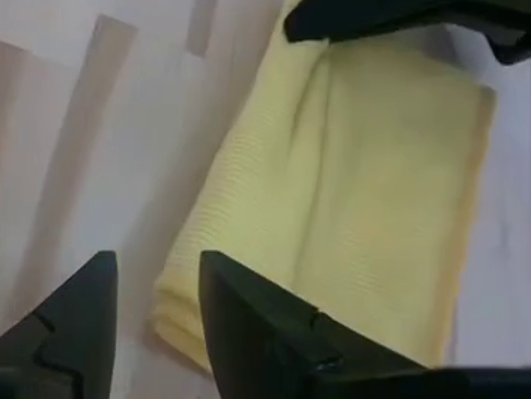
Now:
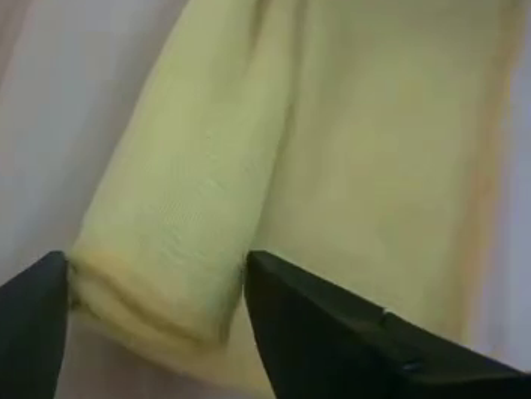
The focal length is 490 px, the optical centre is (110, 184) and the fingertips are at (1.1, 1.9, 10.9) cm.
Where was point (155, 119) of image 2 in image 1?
[219, 182]
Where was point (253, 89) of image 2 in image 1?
[288, 163]
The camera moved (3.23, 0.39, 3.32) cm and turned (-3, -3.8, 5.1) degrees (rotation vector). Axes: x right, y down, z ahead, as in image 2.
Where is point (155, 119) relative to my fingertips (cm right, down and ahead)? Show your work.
Match in image 1: (219, 182)
Lens distortion: small
Without the rotation = (219, 182) rotated by (3, 3.8, -5.1) degrees = (252, 145)
Shift in x = 252 - 155 = 97 px
Pixels from centre = 252 - 110 = 142 px
Depth = (focal length * move right - pixels from centre * move ahead) / shift = (490 * 3.23 - 142 * 3.32) / 97 = (1582.7 - 471.44) / 97 = 1111.26 / 97 = 11.5 cm
Right of the camera = (x - centre x) * depth / focal length = (155 - 110) * 11.5 / 490 = 1.1 cm
Down from the camera = (y - centre y) * depth / focal length = (119 - 184) * 11.5 / 490 = -1.5 cm
From the fingertips = (right, down, depth) - fingertips = (1.1, -1.5, 11.5) - (1.1, 1.9, 10.9) = (0.0, -3.4, 0.6) cm
Would closing now pinch that exact spot? no
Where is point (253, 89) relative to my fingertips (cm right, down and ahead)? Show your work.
Match in image 1: (288, 163)
Lens distortion: small
Without the rotation = (288, 163) rotated by (3, 3.8, -5.1) degrees = (323, 119)
Shift in x = 323 - 253 = 70 px
Pixels from centre = 323 - 110 = 213 px
Depth = (focal length * move right - pixels from centre * move ahead) / shift = (490 * 3.23 - 213 * 3.32) / 70 = (1582.7 - 707.16) / 70 = 875.54 / 70 = 12.5 cm
Right of the camera = (x - centre x) * depth / focal length = (253 - 110) * 12.5 / 490 = 3.6 cm
Down from the camera = (y - centre y) * depth / focal length = (89 - 184) * 12.5 / 490 = -2.4 cm
From the fingertips = (right, down, depth) - fingertips = (3.6, -2.4, 12.5) - (1.1, 1.9, 10.9) = (2.5, -4.3, 1.6) cm
Would closing now pinch that exact spot? no
